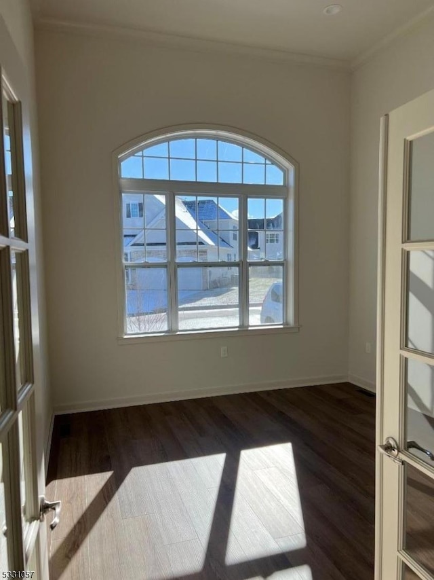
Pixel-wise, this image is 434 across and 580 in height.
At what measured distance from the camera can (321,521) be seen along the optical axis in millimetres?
2268

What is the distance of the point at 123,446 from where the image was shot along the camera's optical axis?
321 centimetres

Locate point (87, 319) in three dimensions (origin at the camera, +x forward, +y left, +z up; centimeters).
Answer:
(395, 126, -29)

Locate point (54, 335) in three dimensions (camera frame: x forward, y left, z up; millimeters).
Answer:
(3867, 1550, -430)

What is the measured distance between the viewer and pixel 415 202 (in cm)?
119

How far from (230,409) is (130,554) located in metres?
2.05

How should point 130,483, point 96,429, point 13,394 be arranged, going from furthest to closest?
point 96,429 → point 130,483 → point 13,394

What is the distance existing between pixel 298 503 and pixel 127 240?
284cm

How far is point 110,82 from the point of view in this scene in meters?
3.88

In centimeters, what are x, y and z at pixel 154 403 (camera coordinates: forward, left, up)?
(416, 64, -116)

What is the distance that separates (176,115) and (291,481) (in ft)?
11.4

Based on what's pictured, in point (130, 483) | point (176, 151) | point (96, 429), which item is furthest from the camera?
point (176, 151)

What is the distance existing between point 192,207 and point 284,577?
3345mm

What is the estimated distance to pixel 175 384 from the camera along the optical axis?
427cm

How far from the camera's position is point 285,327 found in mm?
4625

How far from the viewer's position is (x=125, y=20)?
12.0 ft

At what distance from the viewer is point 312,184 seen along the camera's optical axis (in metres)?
4.62

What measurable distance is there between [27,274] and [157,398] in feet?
10.8

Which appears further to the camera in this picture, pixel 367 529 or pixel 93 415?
pixel 93 415

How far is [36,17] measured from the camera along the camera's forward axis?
352cm

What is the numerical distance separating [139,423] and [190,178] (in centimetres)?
250

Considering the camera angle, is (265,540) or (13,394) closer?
(13,394)

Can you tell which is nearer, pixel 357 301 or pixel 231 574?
pixel 231 574
